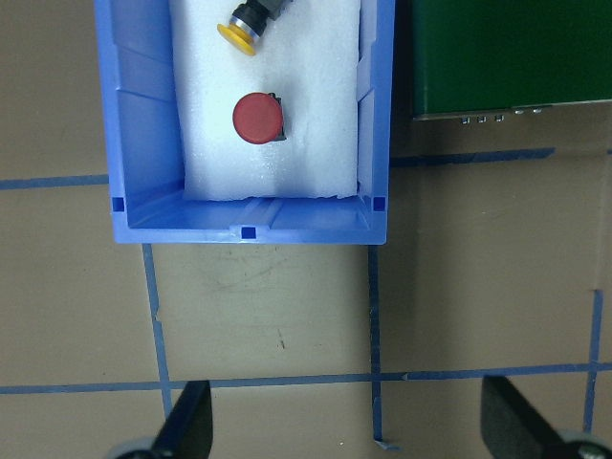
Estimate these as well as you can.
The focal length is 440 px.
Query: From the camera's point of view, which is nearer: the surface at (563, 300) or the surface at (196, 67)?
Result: the surface at (196, 67)
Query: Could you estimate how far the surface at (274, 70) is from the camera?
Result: around 0.401 meters
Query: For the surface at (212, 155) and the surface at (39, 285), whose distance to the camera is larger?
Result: the surface at (39, 285)
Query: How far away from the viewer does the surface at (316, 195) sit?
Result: around 0.423 meters
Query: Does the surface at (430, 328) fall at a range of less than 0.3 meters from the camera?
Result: nope
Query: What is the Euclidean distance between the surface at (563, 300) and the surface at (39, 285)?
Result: around 0.570 meters
